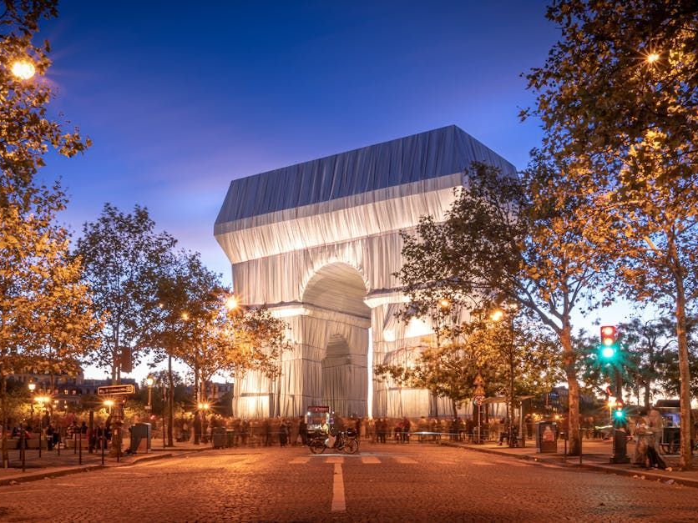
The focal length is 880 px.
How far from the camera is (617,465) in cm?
2373

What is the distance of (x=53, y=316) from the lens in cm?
2378

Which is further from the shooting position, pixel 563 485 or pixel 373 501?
pixel 563 485

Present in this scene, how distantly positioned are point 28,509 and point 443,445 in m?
40.6

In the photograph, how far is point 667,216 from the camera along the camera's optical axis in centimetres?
2071

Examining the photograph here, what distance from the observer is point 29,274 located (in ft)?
78.0

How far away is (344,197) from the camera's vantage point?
74.7 metres

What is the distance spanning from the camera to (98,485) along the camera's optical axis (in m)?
16.7

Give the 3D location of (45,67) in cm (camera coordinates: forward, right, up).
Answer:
(1355, -467, 298)

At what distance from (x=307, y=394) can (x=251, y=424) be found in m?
18.0

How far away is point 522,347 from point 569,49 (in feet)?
105

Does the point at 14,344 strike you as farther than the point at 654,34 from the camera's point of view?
Yes

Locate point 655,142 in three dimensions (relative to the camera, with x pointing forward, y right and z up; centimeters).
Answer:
(1224, 424, 165)

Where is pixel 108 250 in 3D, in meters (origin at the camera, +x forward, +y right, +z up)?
(40.16, -10.98, 0.49)

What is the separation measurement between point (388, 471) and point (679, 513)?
352 inches

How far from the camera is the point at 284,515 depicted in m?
10.5

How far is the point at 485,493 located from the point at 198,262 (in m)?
34.3

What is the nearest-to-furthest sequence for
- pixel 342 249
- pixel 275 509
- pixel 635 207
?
pixel 275 509, pixel 635 207, pixel 342 249

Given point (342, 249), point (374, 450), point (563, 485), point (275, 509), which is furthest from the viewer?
point (342, 249)

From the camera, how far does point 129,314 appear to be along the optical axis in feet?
133

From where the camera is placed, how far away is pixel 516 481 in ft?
55.3

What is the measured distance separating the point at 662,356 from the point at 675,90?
71241 mm

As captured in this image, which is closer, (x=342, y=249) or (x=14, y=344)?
(x=14, y=344)
